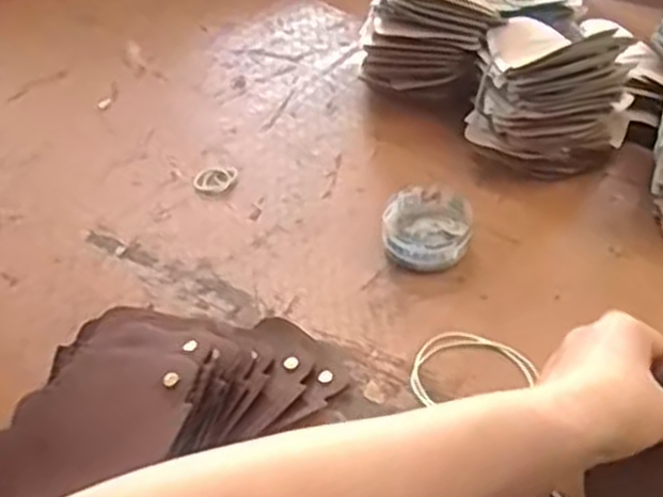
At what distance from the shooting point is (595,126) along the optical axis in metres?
0.656

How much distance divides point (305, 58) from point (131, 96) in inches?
6.30

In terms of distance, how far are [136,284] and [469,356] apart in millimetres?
237

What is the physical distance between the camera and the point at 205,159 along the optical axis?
71.6 cm

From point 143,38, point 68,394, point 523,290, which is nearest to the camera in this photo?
point 68,394

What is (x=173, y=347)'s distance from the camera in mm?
517

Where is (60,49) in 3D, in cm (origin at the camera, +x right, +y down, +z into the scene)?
(-24.2, -18.0, 83.3)

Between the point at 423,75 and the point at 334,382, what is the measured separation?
1.006 ft

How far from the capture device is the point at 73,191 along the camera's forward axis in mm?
689

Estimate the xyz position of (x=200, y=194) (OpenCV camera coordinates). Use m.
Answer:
(-0.098, -0.041, 0.682)

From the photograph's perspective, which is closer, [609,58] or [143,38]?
[609,58]

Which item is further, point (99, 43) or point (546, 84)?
point (99, 43)

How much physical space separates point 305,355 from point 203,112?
0.295m

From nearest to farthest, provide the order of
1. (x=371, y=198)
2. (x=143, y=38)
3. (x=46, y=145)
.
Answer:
(x=371, y=198), (x=46, y=145), (x=143, y=38)

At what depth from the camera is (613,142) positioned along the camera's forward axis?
2.251 feet

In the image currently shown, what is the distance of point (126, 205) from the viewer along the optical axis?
26.47 inches

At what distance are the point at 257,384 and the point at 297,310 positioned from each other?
72 millimetres

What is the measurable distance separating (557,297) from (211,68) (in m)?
0.398

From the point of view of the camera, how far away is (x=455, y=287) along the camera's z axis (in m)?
0.601

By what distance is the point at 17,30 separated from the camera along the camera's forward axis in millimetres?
873

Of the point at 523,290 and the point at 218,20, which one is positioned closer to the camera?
the point at 523,290

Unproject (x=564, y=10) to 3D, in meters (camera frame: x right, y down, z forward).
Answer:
(0.218, -0.222, 0.782)

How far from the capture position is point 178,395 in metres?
0.480
